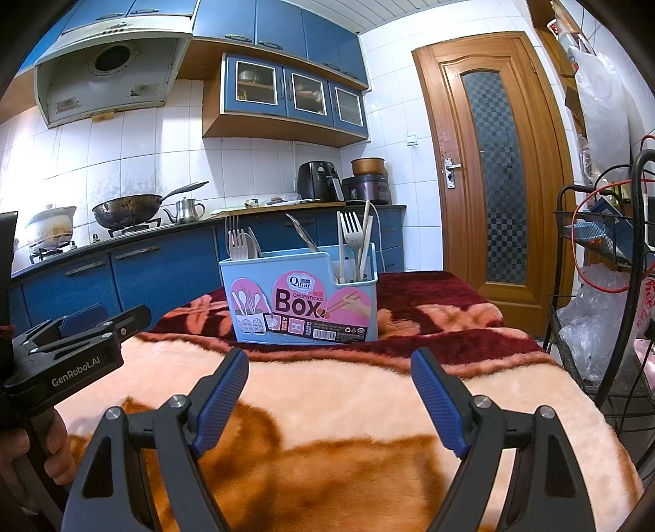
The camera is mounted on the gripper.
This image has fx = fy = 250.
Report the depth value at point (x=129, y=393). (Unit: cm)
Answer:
Around 18.8 cm.
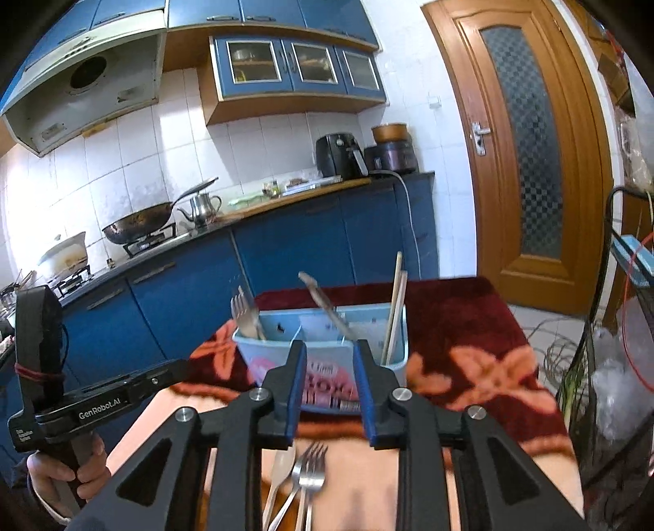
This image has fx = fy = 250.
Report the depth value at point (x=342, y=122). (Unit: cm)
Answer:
Around 148.9 cm.
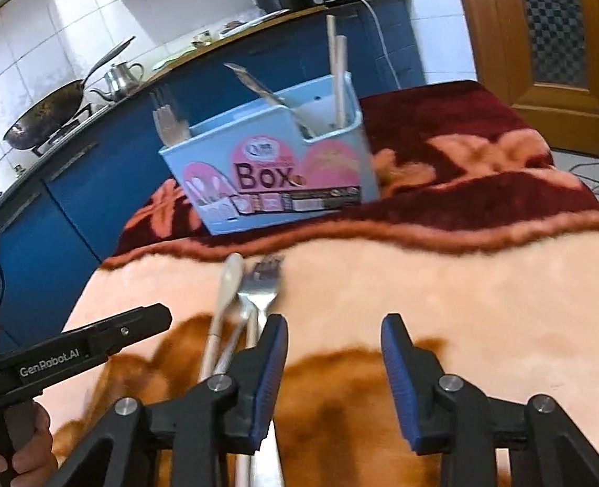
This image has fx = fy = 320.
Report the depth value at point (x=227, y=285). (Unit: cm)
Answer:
Around 25.1 cm.
